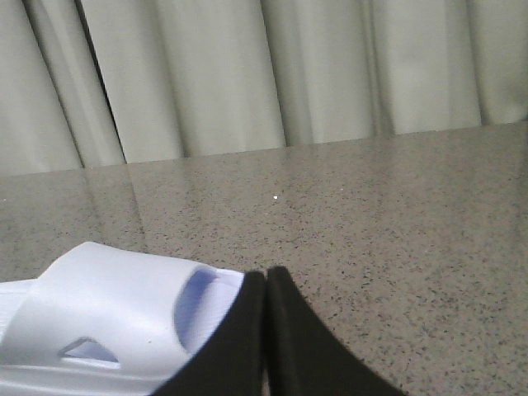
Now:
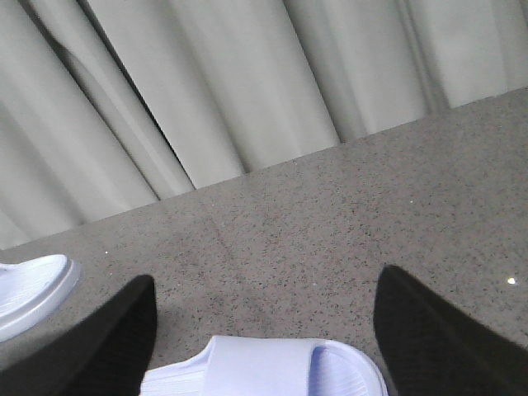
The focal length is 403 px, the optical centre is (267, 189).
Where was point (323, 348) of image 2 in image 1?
[213, 277]
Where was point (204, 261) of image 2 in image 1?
[110, 215]
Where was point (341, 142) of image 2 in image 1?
[287, 145]
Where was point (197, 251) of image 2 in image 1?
[107, 207]
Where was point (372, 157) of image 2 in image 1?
[313, 157]
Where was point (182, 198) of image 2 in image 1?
[109, 168]
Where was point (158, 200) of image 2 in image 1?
[82, 167]
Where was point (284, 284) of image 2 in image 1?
[191, 238]
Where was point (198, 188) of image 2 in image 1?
[129, 163]
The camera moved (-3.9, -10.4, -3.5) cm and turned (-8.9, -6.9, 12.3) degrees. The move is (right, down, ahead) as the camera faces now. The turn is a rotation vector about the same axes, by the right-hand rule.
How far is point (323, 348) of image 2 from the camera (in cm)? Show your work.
Same point in image 1: (213, 277)
Lens distortion: small
With the camera's turn undone = (213, 277) rotated by (8.9, 6.9, -12.3) degrees = (275, 217)
Parallax in y = 217 - 348 = -131 px
Pixels from centre = 217 - 189 = 28 px
Depth = (focal length × move down - pixels from centre × move ahead) / parallax = (403 × (-10.4) - 28 × (-3.5)) / (-131) = (-4191.2 - (-98)) / (-131) = -4093.2 / (-131) = 31.2 cm
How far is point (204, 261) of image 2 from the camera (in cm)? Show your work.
Same point in image 1: (110, 215)
Lens distortion: small
With the camera's turn undone = (110, 215) rotated by (8.9, 6.9, -12.3) degrees = (166, 179)
Parallax in y = 179 - 261 = -82 px
Pixels from centre = 179 - 189 = -10 px
Depth = (focal length × move down - pixels from centre × move ahead) / parallax = (403 × (-10.4) - (-10) × (-3.5)) / (-82) = (-4191.2 - 35) / (-82) = -4226.2 / (-82) = 51.5 cm
